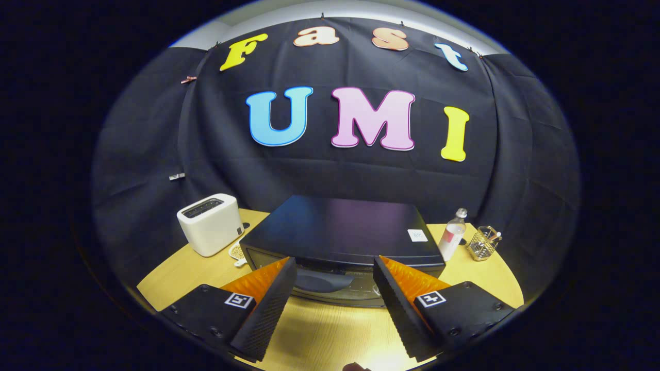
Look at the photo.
<question>What margin of depth does point (210, 155) have over point (352, 233)? Give it in metres. A rough figure will do.</question>
<answer>0.46</answer>
<question>what is distance of the black toaster oven near (341, 232) to the camera
Give it in metres. A rough figure will do.</question>
<answer>0.28</answer>
<question>Can you tell how far point (449, 120) is from the camera? Give it in metres. A rough figure will do.</question>
<answer>0.62</answer>
<question>What's the camera depth reading for point (235, 140)? Give it in metres. A rough figure will do.</question>
<answer>0.71</answer>
<question>Less than 0.4 meters between the lens and point (316, 246)? Yes or no?</question>
<answer>yes</answer>
<question>How far does point (244, 173) lie from the point of view of this shot? Give it in metres. A rough figure will do.</question>
<answer>0.77</answer>
